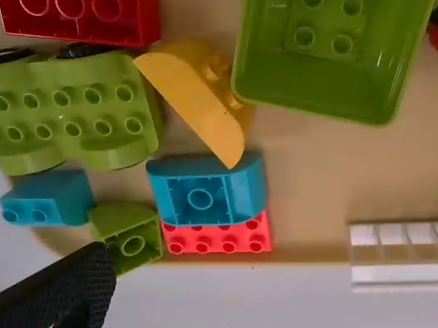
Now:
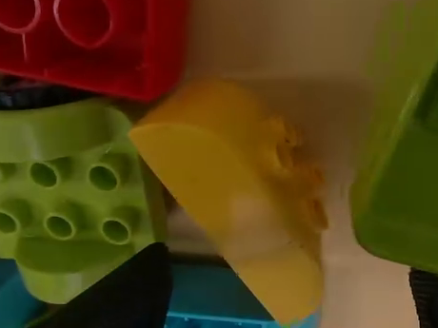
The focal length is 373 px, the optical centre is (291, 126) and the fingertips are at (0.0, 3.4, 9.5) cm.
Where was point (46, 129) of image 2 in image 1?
[92, 66]
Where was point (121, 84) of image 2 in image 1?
[128, 39]
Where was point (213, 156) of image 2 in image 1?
[178, 67]
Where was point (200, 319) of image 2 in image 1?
[187, 179]
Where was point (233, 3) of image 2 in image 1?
out of view
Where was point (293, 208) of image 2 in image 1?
[224, 97]
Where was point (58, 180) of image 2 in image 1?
[100, 98]
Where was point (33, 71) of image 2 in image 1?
[83, 38]
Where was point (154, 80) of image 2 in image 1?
[144, 33]
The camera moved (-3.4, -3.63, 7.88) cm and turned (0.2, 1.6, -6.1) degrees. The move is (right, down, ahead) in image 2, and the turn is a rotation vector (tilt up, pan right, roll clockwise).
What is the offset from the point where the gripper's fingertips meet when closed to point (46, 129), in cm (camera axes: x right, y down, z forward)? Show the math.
In image 1: (92, 66)
Lens distortion: small
With the camera's turn undone = (92, 66) rotated by (-0.2, -1.6, 6.1) degrees = (86, 45)
Disparity in y = 45 − 129 = -84 px
Pixels from centre = 45 − 126 = -81 px
Depth = (focal length × move down − pixels from centre × move ahead) / disparity = (373 × (-3.63) − (-81) × 7.88) / (-84) = (-1353.99 − (-638.28)) / (-84) = -715.71 / (-84) = 8.5 cm
Right of the camera = (x − centre x) × depth / focal length = (46 − 291) × 8.5 / 373 = -5.6 cm
Down from the camera = (y − centre y) × depth / focal length = (129 − 126) × 8.5 / 373 = 0.1 cm
Offset = (right, down, depth) − fingertips = (-5.6, 0.1, 8.5) − (0.0, 3.4, 9.5) = (-5.6, -3.3, -1.0) cm
Between the fingers? no
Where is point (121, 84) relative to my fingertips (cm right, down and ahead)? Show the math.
In image 1: (128, 39)
Lens distortion: small
With the camera's turn undone = (128, 39) rotated by (-0.2, -1.6, 6.1) degrees = (126, 22)
Disparity in y = 22 − 84 = -62 px
Pixels from centre = 22 − 126 = -104 px
Depth = (focal length × move down − pixels from centre × move ahead) / disparity = (373 × (-3.63) − (-104) × 7.88) / (-62) = (-1353.99 − (-819.52)) / (-62) = -534.47 / (-62) = 8.6 cm
Right of the camera = (x − centre x) × depth / focal length = (121 − 291) × 8.6 / 373 = -3.9 cm
Down from the camera = (y − centre y) × depth / focal length = (84 − 126) × 8.6 / 373 = -1.0 cm
Offset = (right, down, depth) − fingertips = (-3.9, -1.0, 8.6) − (0.0, 3.4, 9.5) = (-3.9, -4.4, -0.9) cm
Between the fingers? no
